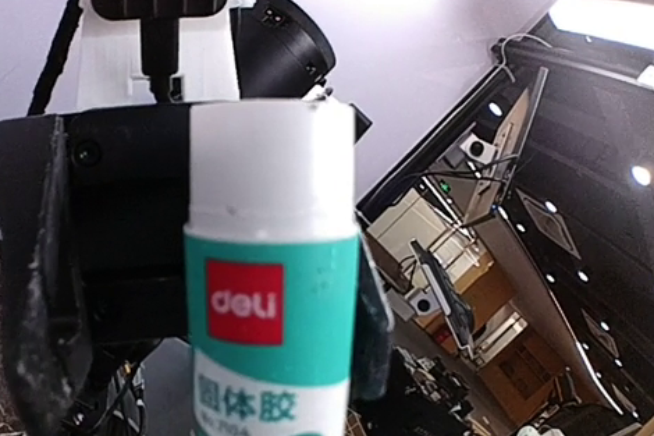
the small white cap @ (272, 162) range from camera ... 5 cm.
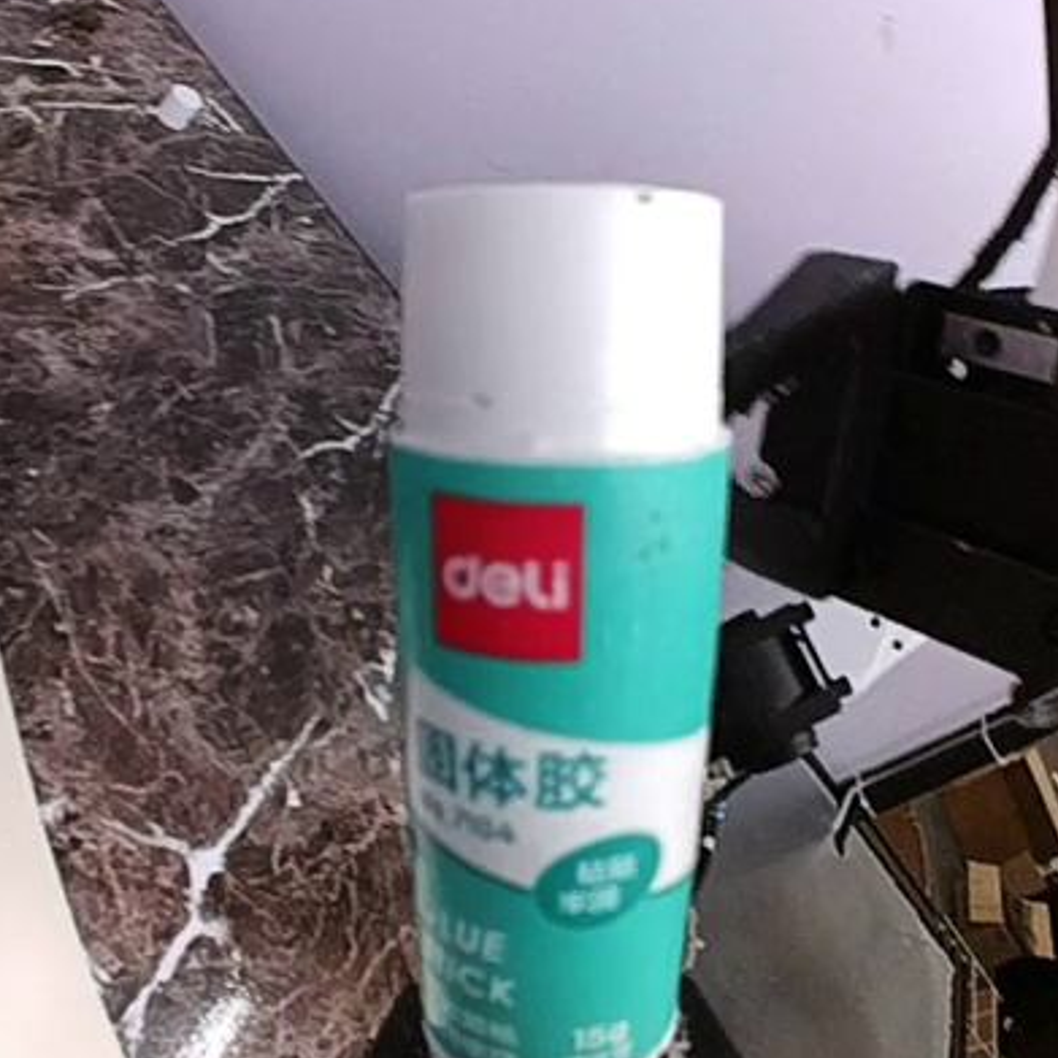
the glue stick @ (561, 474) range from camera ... 5 cm.
